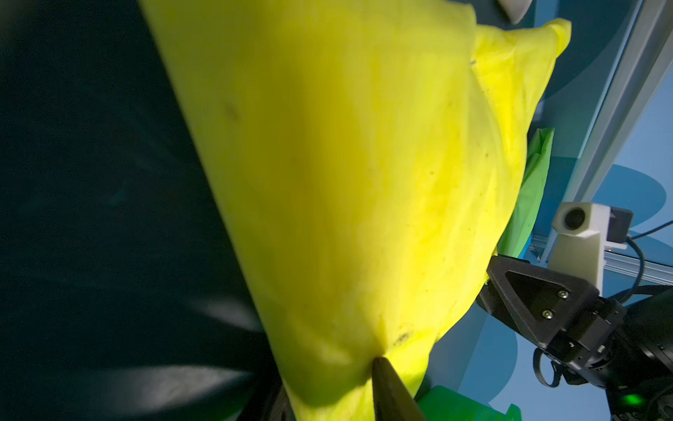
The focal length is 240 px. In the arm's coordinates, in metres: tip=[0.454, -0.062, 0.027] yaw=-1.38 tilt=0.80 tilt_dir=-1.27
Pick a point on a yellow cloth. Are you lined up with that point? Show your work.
Yellow cloth: at (358, 110)
Where the gripper would land if lowered straight down: (333, 351)
Error right in the picture: about -0.002 m
Error up in the picture: about 0.084 m
Picture right, in the arm's axes = (cos(yaw), sin(yaw)) = (cos(-1.38), sin(-1.38)) = (0.190, -0.982)
Picture up, in the arm's axes = (-sin(yaw), cos(yaw)) = (0.982, 0.190)
Move = error right * picture right + error up * picture up = -0.002 * (0.190, -0.982) + 0.084 * (0.982, 0.190) = (0.082, 0.018) m
Target = tip + move = (0.454, -0.062) + (0.082, 0.018) = (0.536, -0.044) m
Distance to move = sqrt(0.082^2 + 0.018^2) = 0.084 m
Lined up (within 0.02 m)? 0.084 >= 0.02, so no
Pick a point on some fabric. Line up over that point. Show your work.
Fabric: at (534, 173)
Where the gripper would land if lowered straight down: (333, 351)
Error right in the picture: about 0.367 m
Error up in the picture: about 0.012 m
Picture right, in the arm's axes = (cos(yaw), sin(yaw)) = (cos(-1.38), sin(-1.38)) = (0.190, -0.982)
Picture up, in the arm's axes = (-sin(yaw), cos(yaw)) = (0.982, 0.190)
Move = error right * picture right + error up * picture up = 0.367 * (0.190, -0.982) + 0.012 * (0.982, 0.190) = (0.082, -0.358) m
Target = tip + move = (0.454, -0.062) + (0.082, -0.358) = (0.536, -0.420) m
Distance to move = sqrt(0.082^2 + (-0.358)^2) = 0.367 m
Lined up before the move (within 0.02 m)? 0.367 >= 0.02, so no
